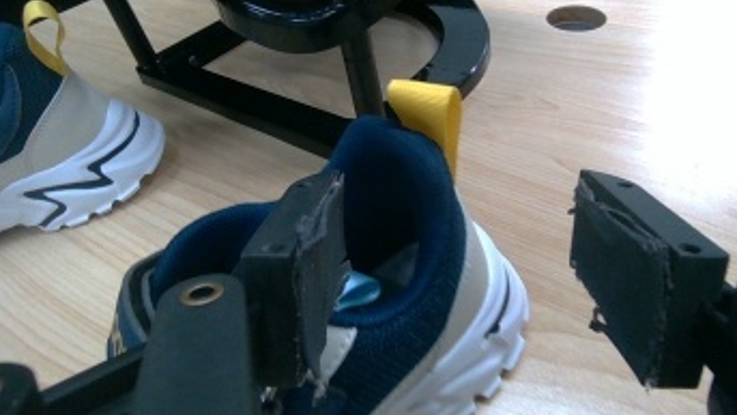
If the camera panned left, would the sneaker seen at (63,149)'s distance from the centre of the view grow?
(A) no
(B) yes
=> (A) no
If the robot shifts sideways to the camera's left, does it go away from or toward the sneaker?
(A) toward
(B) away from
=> (A) toward
